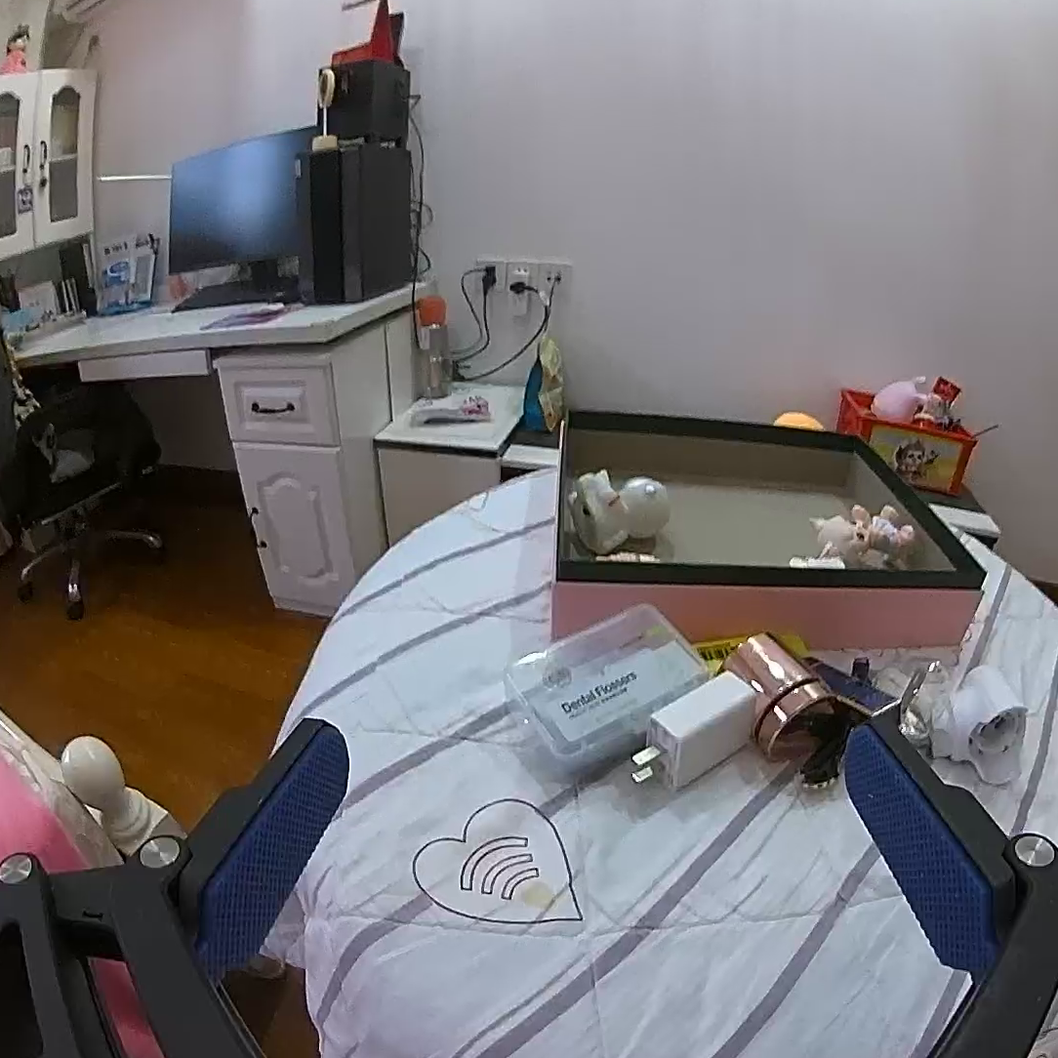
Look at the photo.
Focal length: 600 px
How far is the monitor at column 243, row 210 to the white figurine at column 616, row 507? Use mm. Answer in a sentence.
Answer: Going straight from the monitor to the white figurine covers 1516 mm.
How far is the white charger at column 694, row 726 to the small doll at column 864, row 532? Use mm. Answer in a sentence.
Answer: Going straight from the white charger to the small doll covers 230 mm.
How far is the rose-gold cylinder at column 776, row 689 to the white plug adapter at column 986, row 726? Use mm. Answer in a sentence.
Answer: Going straight from the rose-gold cylinder to the white plug adapter covers 128 mm.
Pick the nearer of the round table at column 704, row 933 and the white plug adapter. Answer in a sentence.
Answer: Of the round table and the white plug adapter, the one in front from the camera's view is the round table.
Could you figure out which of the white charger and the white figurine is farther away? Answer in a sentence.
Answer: Between the white charger and the white figurine, the one lying at greater depth is the white figurine.
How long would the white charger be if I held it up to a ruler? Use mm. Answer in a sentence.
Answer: Based on the photo, the length of the white charger is estimated at 67 mm.
